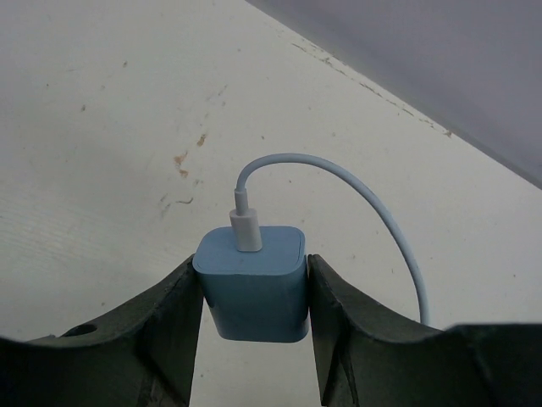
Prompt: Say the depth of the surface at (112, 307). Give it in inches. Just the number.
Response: 10.4

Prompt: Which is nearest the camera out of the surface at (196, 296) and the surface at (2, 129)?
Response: surface at (196, 296)

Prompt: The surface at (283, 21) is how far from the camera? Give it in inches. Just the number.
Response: 17.2

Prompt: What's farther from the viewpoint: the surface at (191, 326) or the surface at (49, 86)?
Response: surface at (49, 86)

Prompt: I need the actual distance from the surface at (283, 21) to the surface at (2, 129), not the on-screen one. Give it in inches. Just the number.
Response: 13.5

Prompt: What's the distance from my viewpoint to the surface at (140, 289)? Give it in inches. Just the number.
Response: 10.8

